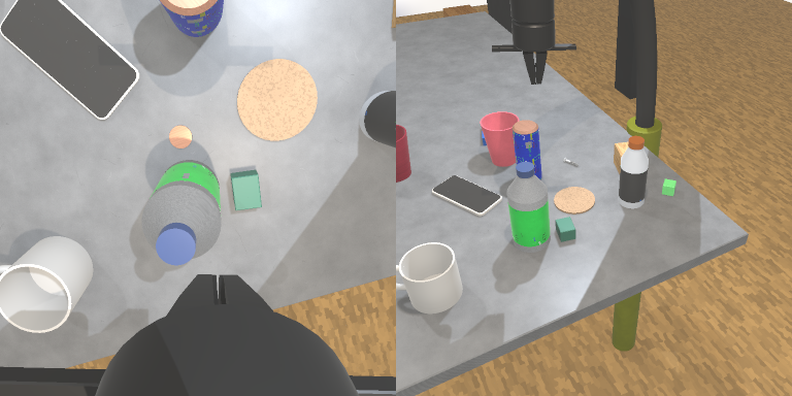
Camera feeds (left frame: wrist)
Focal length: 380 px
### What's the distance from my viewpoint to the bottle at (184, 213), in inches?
12.0 inches.

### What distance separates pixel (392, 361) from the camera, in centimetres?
159.6 centimetres.

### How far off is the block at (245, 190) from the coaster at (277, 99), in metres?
0.103 metres.

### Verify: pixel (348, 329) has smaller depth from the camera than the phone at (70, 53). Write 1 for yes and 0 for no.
0

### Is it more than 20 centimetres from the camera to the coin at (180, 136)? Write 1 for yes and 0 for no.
1

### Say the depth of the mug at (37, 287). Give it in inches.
18.9 inches.

